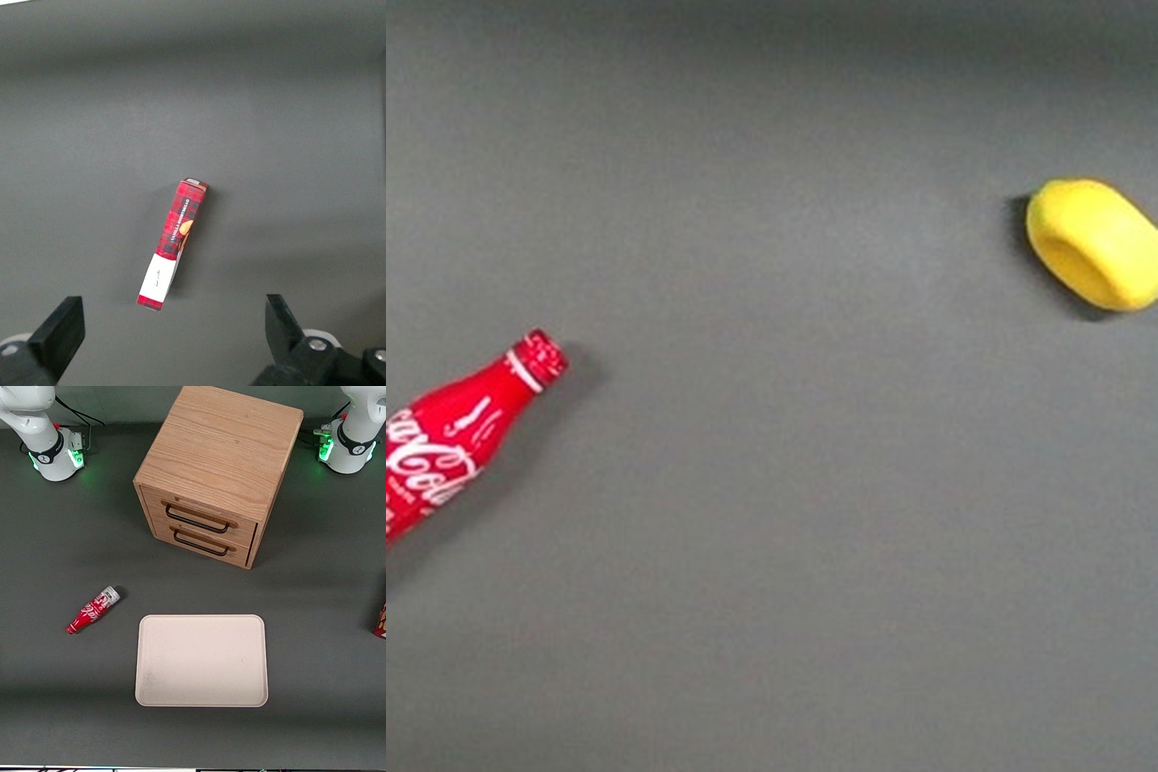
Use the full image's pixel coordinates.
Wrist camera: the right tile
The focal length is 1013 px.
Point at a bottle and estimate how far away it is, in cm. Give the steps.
Location: (411, 472)
Edges: (386, 420), (452, 498)
Apparent span = √((452 − 386)² + (498 − 420)²) = 102 px
Physical span ≈ 5.3 cm
Distance = focal length × physical span ÷ apparent span = 1013 × 5.3 ÷ 102 = 52.6 cm
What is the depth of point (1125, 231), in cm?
53.5
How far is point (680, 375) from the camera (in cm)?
57.6
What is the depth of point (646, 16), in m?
0.553
